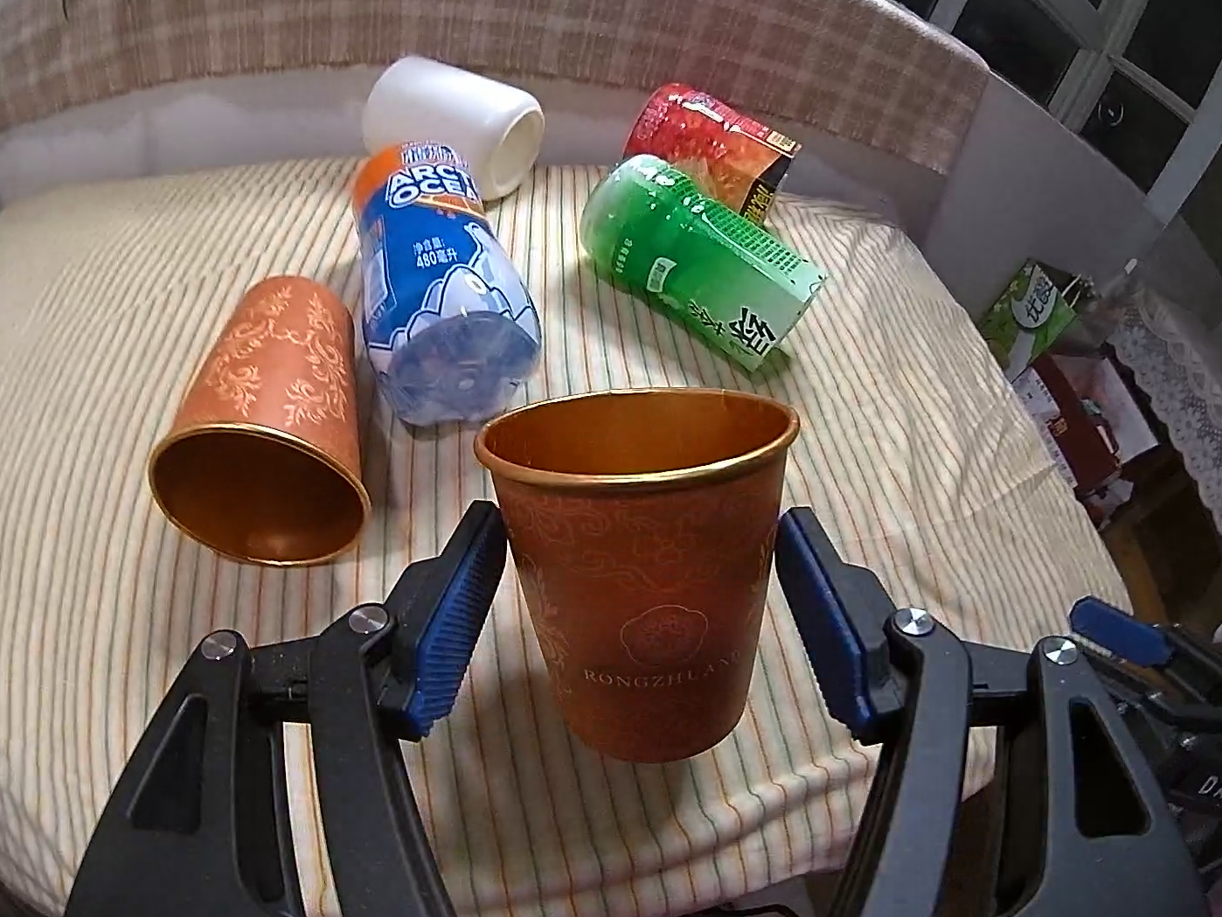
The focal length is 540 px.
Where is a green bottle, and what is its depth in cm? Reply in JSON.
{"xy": [666, 241], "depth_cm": 25.0}
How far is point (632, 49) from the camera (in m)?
0.321
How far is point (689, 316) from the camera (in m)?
0.268
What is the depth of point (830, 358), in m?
0.299
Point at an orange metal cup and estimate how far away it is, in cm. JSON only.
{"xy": [642, 502], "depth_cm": 8.7}
